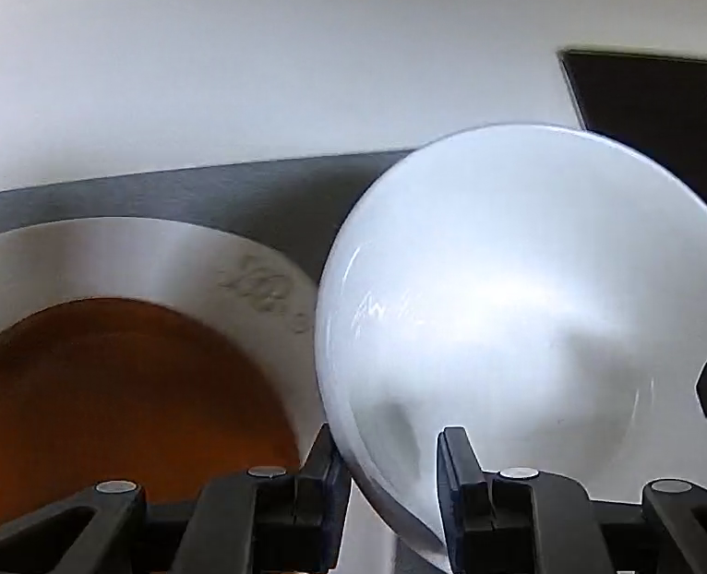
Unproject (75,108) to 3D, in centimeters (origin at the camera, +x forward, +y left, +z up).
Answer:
(32.4, 14.2, 9.0)

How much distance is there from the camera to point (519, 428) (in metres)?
0.171

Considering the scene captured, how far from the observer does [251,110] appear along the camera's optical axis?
1.097 ft

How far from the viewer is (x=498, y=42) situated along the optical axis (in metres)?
0.372

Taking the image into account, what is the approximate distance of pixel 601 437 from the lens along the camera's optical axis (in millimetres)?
172

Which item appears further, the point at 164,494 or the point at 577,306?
the point at 164,494

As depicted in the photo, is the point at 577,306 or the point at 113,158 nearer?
the point at 577,306

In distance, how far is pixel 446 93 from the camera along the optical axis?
1.155 ft

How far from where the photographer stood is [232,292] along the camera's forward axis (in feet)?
0.864

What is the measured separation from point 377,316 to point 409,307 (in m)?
0.010

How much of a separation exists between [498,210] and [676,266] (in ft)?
0.157

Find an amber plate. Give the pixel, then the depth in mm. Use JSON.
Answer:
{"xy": [108, 410], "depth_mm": 253}

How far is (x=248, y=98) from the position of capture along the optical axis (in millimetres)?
337

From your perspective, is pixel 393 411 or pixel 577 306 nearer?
pixel 393 411

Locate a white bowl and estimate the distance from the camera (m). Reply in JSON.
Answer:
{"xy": [533, 299], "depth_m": 0.176}

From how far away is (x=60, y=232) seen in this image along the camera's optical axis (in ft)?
0.846

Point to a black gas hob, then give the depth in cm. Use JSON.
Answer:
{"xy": [680, 105], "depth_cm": 36.9}

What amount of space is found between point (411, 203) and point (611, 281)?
5.8 centimetres

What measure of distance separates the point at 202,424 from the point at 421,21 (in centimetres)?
25.1

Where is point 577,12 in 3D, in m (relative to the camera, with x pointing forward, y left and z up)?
(0.390, -0.137, 0.171)
